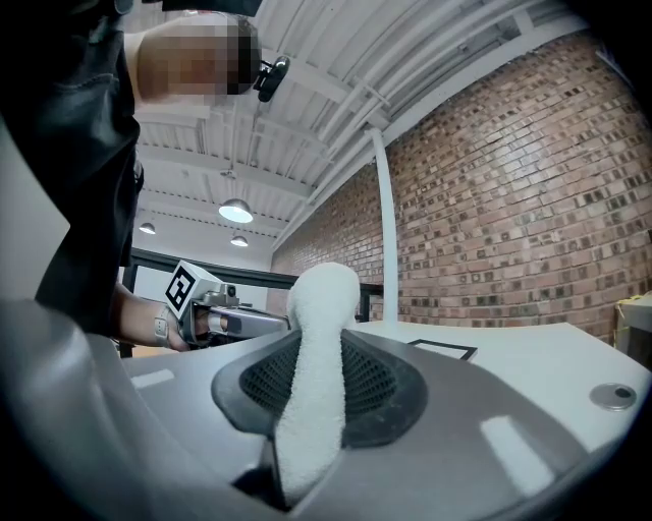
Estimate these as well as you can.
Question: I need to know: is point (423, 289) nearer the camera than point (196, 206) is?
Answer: Yes.

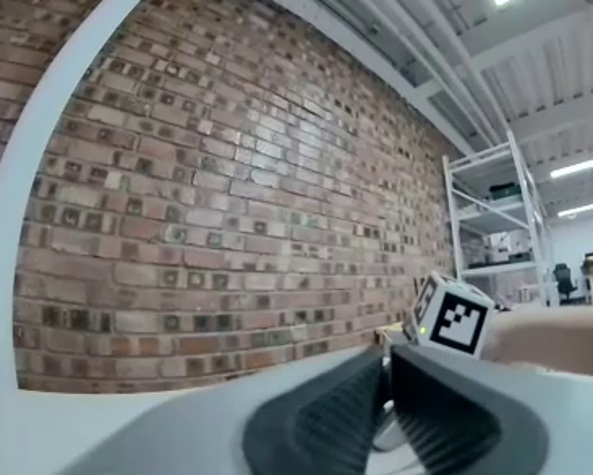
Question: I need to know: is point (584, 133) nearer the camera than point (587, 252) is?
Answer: Yes.

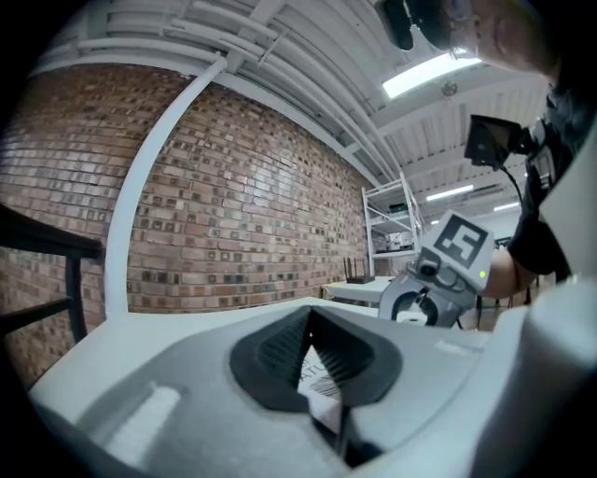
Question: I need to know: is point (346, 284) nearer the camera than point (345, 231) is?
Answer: Yes.

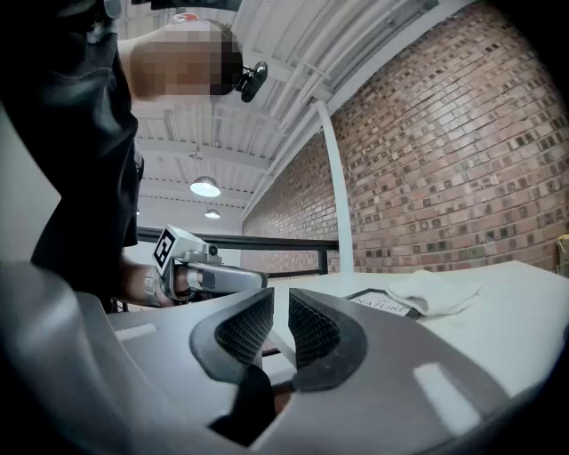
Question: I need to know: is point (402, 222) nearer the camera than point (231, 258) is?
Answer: Yes.

